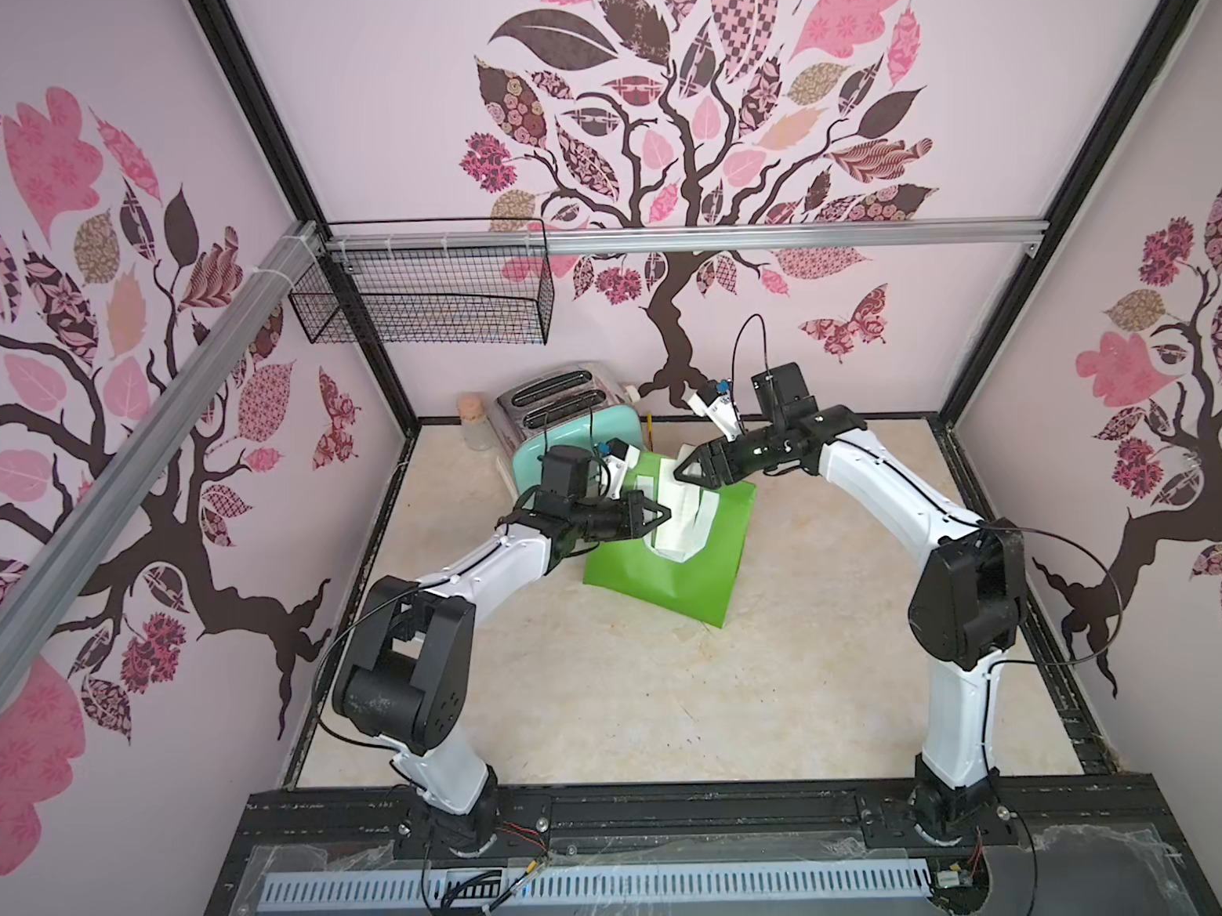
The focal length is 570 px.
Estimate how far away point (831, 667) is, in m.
0.89
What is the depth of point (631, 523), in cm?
78.1
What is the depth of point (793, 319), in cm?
110.6
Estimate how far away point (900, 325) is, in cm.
113.1
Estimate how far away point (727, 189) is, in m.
0.90
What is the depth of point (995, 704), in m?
0.60
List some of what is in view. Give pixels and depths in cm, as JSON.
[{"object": "mint green chrome toaster", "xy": [584, 404], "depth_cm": 100.4}, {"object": "black wire basket", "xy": [343, 296], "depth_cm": 97.8}, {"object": "small glass jar cork lid", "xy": [473, 407], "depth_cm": 110.5}]
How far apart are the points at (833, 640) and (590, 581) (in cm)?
40.5
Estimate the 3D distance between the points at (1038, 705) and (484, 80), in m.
1.21
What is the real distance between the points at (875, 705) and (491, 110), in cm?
103.5
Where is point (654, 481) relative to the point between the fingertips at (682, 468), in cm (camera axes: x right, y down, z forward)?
-4.3, 1.9, 0.0
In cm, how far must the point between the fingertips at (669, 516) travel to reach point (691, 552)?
6.3
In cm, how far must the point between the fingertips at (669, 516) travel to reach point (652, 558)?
6.9
